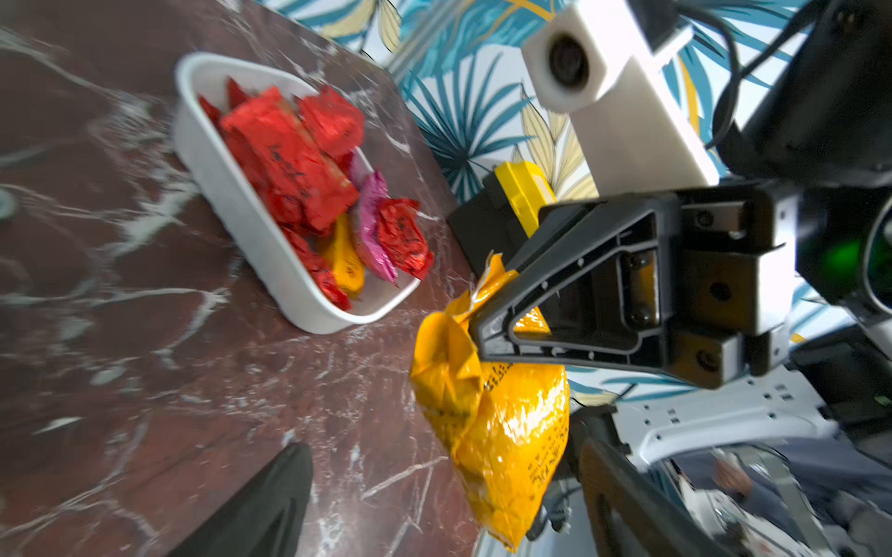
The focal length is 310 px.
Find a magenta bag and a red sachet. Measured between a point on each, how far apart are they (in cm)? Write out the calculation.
Magenta bag: pixel (373, 192), depth ≈ 31.9 cm
Red sachet: pixel (401, 238), depth ≈ 33.8 cm
Offset across the image ≈ 5.0 cm
Depth offset = 33.8 − 31.9 = 1.9 cm
Straight-line distance = √(offset across the image² + depth offset²) = √(5.0² + 1.9²) = 5.3 cm
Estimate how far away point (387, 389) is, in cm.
34.0
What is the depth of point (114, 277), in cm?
20.2
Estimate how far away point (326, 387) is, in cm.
28.6
